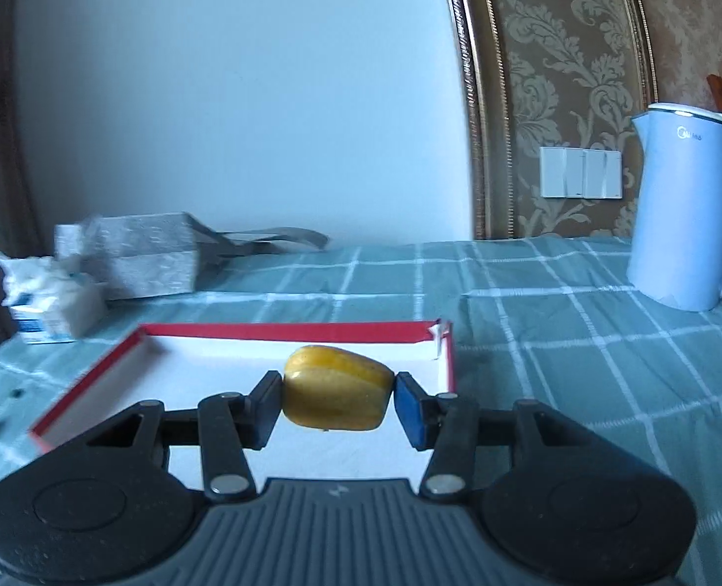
which one is more distant the yellow fruit @ (336, 388) or the surface at (632, 151)
Farther: the surface at (632, 151)
From where this photo was taken, how far away is the surface at (570, 145)? Give it in metres.
Maybe 0.529 metres.
From where this photo was taken, how far away is the surface at (173, 240)? Give it in metres.
It's about 0.464 metres away.
What depth would a depth sensor at the camera report for the surface at (98, 307)? Give it in metres.
About 0.443 metres.
Could you estimate how far the surface at (156, 152) is from the camera? Give it in metres.
Estimated at 0.698 metres.
Camera distance of the surface at (227, 444)? Give it in metres.
It's 0.068 metres away.
depth from camera for the surface at (213, 351)
Give it in metres.
Somewhere near 0.337 metres.
